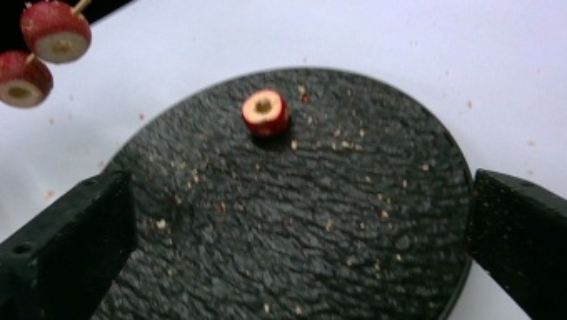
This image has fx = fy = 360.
The distance between the lens and point <30, 112> is 346 millimetres.
The distance of point <30, 112> from point <427, 289> is about 381 millimetres.
Between point <427, 289> and point <50, 139>, the lens is nearest to point <427, 289>.
Point <312, 172> appears at a camera distance of 206 millimetres.
Of point <481, 102> and point <431, 9>, the camera is closer to point <481, 102>.
The estimated depth of point <2, 150> from the camera is 312 millimetres.
The distance of point <312, 172> from point <2, 150> is about 289 millimetres.
